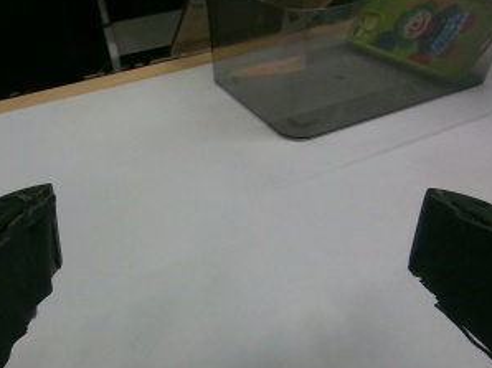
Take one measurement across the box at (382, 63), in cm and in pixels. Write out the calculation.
Actual size ≈ 25.3 cm
Edges: (213, 63), (491, 63)
Size in pixels = 491 - 213 = 278 px
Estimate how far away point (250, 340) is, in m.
0.165
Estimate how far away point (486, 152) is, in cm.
25.7
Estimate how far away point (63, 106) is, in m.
0.386
